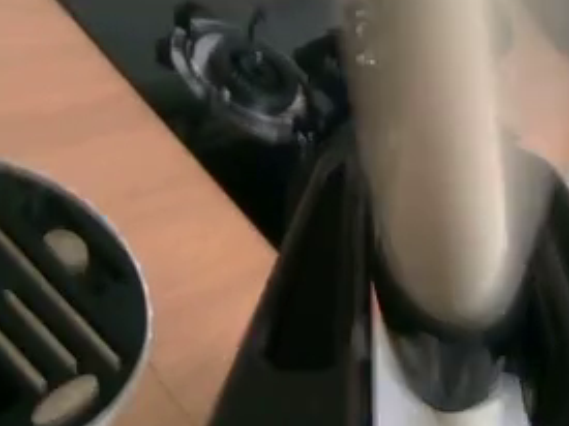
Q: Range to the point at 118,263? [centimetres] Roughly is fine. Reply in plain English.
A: Judging by eye, the point at 118,263 is 30 cm from the camera.
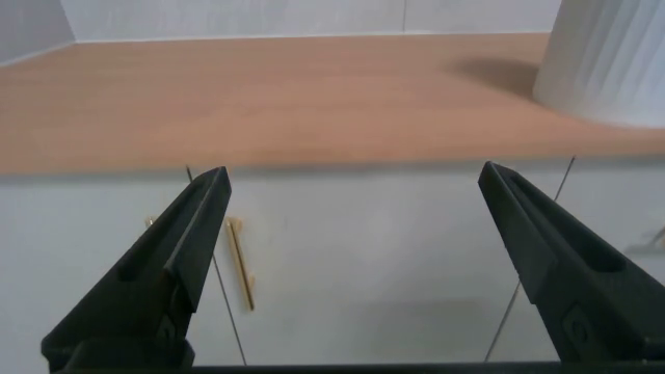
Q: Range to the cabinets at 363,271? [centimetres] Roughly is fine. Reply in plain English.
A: Judging by eye, the cabinets at 363,271 are 41 cm from the camera.
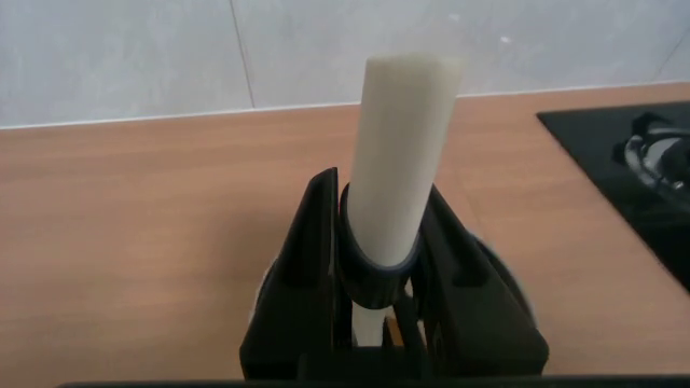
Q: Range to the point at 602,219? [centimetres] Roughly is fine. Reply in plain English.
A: Judging by eye, the point at 602,219 is 47 cm from the camera.
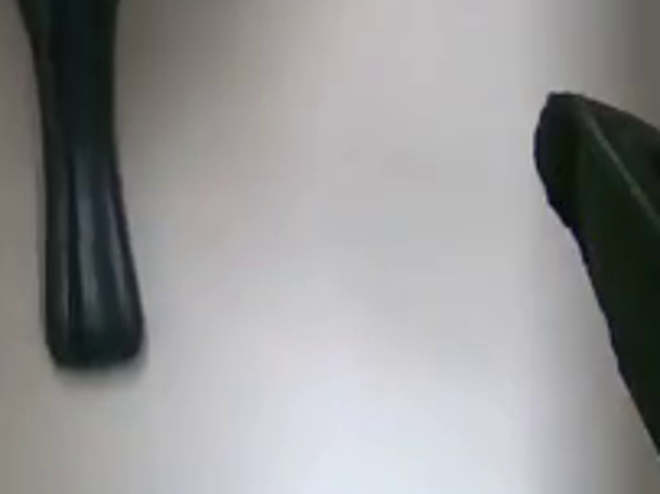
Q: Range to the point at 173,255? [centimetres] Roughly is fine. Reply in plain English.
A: Judging by eye, the point at 173,255 is 27 cm from the camera.
